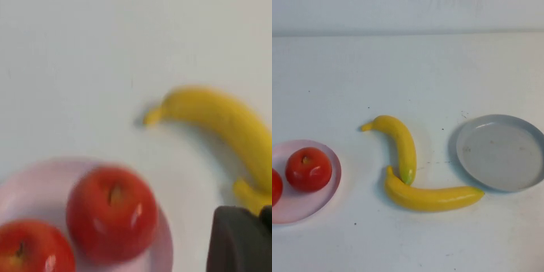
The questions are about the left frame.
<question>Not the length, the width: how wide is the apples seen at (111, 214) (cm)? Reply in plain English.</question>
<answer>Around 7.7 cm across.</answer>
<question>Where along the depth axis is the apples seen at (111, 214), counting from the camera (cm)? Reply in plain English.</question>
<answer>37.5 cm, roughly.</answer>
